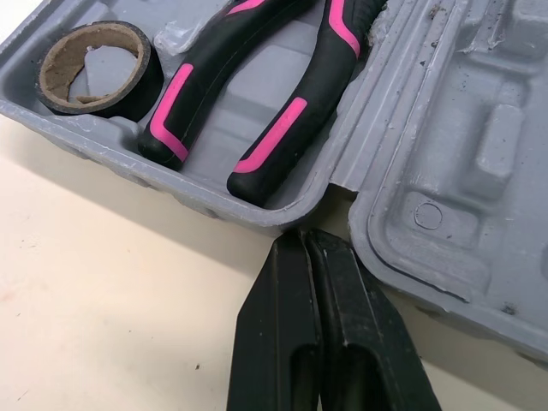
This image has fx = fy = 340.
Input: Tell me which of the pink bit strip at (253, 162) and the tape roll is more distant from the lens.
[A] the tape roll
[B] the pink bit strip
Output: A
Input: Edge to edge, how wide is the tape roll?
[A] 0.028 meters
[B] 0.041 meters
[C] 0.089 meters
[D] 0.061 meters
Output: B
